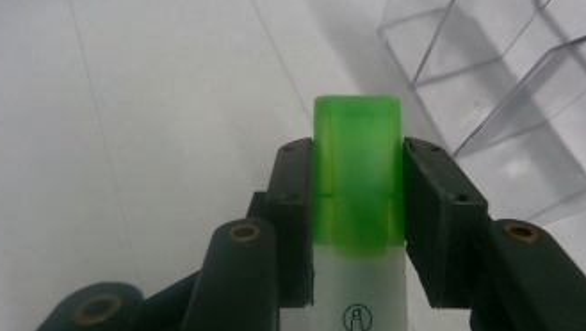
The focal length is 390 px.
The green highlighter at pixel (358, 203) and pixel (155, 175) are 0.12m apart.
The green highlighter at pixel (358, 203) lies at roughly 0.08m from the camera.
The photo places pixel (579, 72) at a depth of 0.09m.
